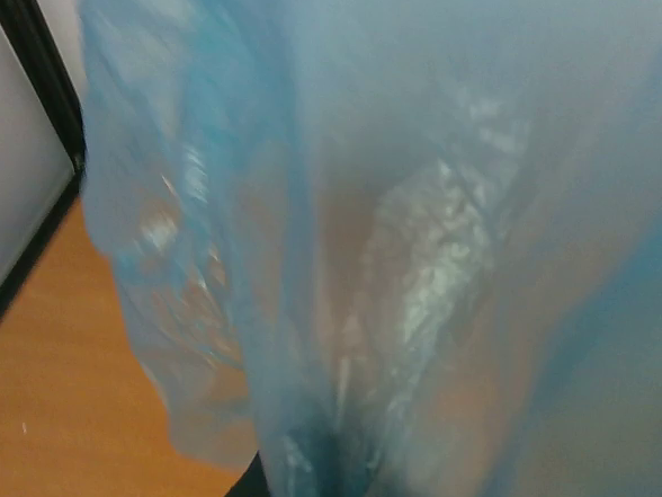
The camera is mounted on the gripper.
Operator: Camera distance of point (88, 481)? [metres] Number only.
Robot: 0.333
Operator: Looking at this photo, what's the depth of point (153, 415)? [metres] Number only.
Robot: 0.369
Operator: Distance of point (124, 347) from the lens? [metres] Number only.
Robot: 0.401
